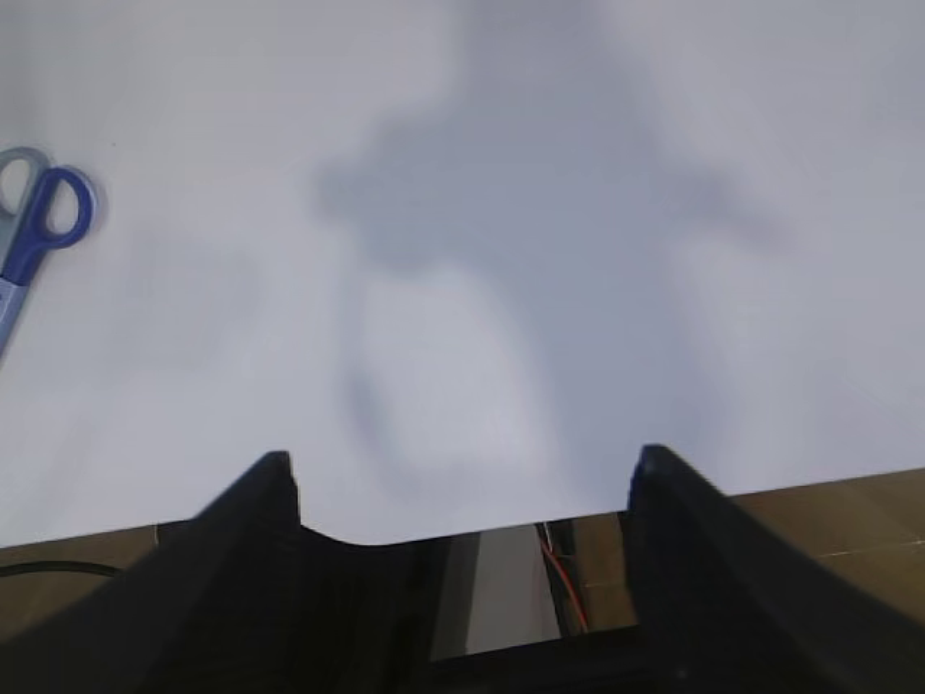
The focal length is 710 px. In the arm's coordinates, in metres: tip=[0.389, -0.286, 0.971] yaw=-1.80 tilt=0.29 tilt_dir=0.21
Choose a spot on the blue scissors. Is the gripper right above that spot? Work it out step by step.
Blue scissors: at (26, 237)
Spot straight below the gripper: (504, 307)
Error right in the picture: about -0.207 m
Error up in the picture: about 0.030 m
Picture right, in the arm's axes = (cos(yaw), sin(yaw)) = (cos(-1.80), sin(-1.80)) = (-0.227, -0.974)
Picture up, in the arm's axes = (-sin(yaw), cos(yaw)) = (0.974, -0.227)
Move = error right * picture right + error up * picture up = -0.207 * (-0.227, -0.974) + 0.030 * (0.974, -0.227) = (0.076, 0.195) m
Target = tip + move = (0.389, -0.286) + (0.076, 0.195) = (0.465, -0.091) m
Length of the move = sqrt(0.076^2 + 0.195^2) = 0.209 m
Lined up (within 0.02 m)? 0.209 >= 0.02, so no
